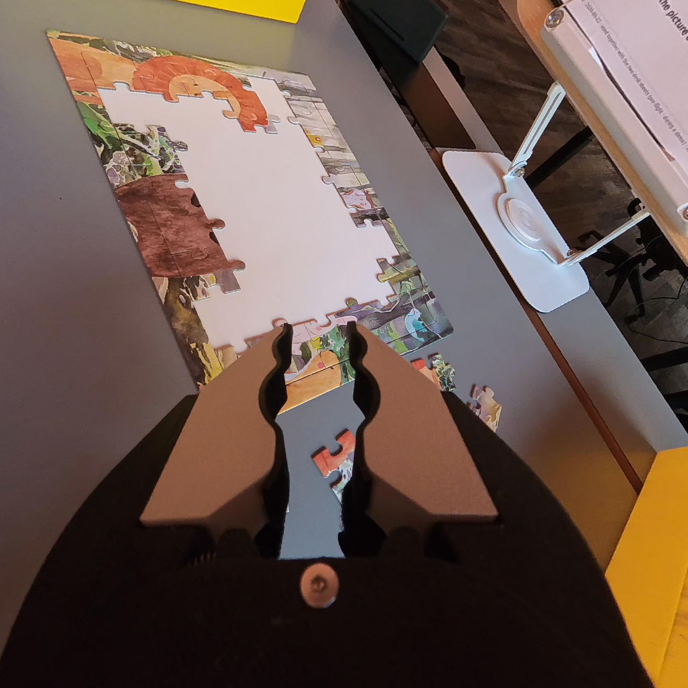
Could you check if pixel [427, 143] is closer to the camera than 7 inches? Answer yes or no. No
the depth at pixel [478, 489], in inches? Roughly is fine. Roughly 3 inches
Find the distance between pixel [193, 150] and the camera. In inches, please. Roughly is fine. Roughly 9 inches
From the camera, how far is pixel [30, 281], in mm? Roughly 159 millimetres
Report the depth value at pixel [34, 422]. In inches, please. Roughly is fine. Roughly 5 inches
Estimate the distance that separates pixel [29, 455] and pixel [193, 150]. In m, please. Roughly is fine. Roughly 0.22 metres
